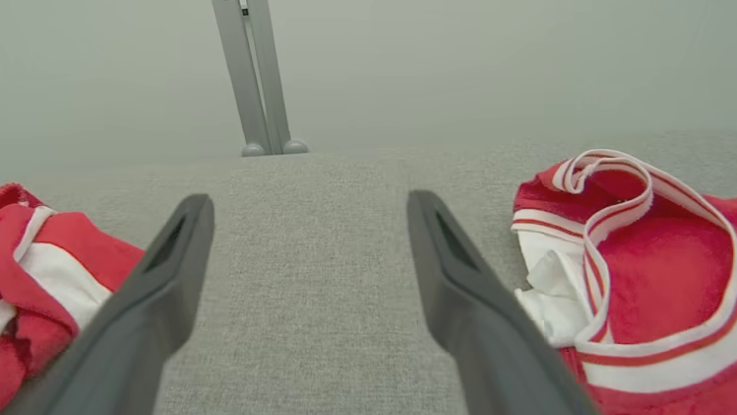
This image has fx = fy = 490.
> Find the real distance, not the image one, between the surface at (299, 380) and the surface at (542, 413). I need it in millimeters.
Approx. 189 mm
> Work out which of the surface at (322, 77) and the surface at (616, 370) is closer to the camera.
The surface at (616, 370)
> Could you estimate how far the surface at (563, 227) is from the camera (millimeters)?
Approx. 295 mm
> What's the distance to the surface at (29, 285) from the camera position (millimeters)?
Approx. 222 mm
